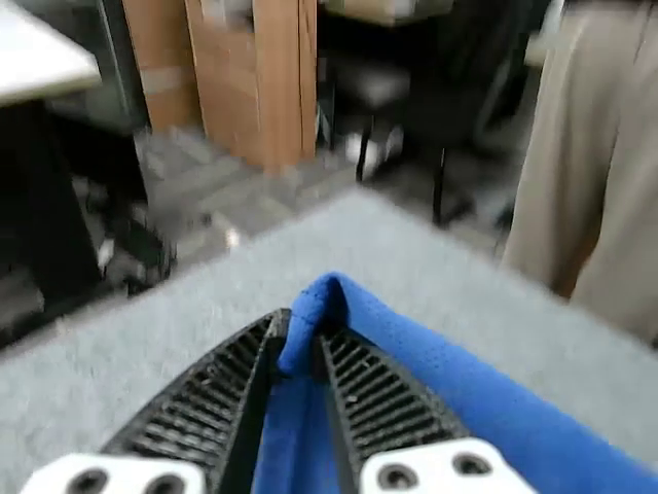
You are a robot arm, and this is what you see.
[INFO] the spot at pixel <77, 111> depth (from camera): 1.48 meters.
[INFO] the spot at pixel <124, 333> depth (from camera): 0.58 meters.
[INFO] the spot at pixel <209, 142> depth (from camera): 2.68 meters.
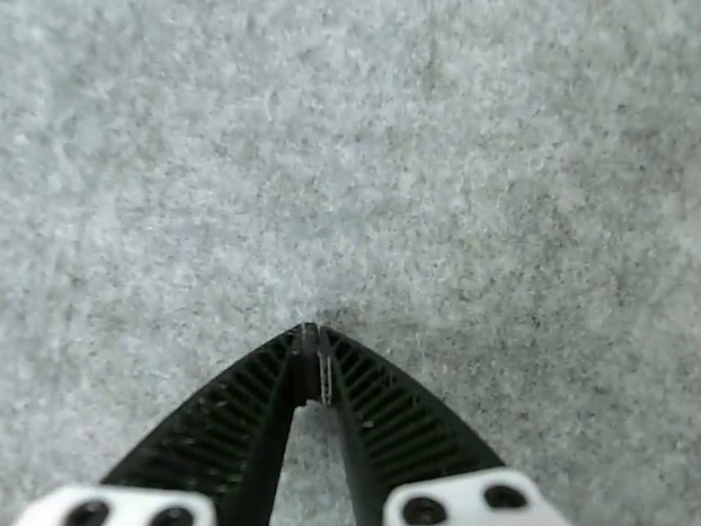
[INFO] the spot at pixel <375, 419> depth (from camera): 0.09 meters.
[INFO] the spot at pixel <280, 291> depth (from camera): 0.13 meters.
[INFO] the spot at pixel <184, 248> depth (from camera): 0.13 meters.
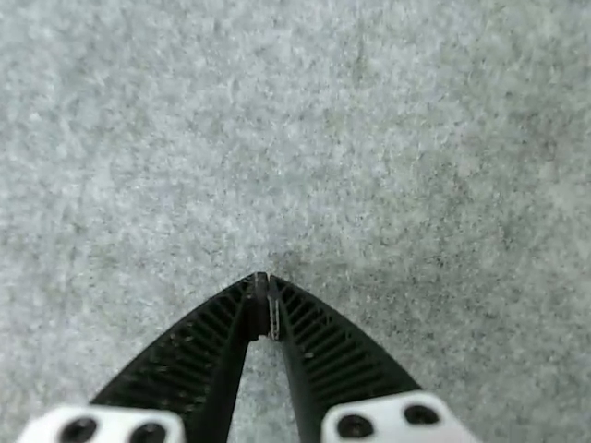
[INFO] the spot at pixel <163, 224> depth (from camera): 0.14 meters.
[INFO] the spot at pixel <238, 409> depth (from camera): 0.13 meters.
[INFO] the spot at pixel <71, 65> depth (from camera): 0.14 meters.
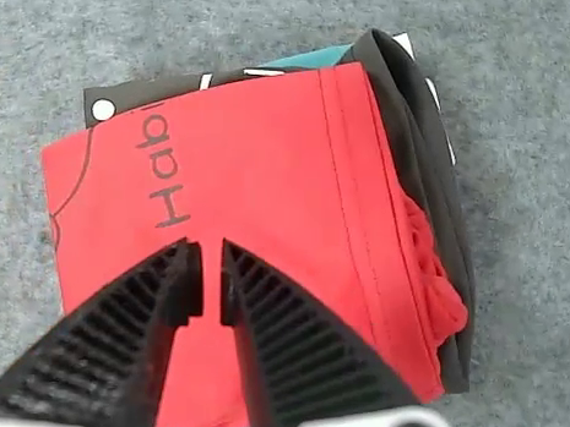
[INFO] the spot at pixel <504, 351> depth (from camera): 0.31 meters.
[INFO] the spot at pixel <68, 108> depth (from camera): 0.31 meters.
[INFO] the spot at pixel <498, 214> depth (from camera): 0.31 meters.
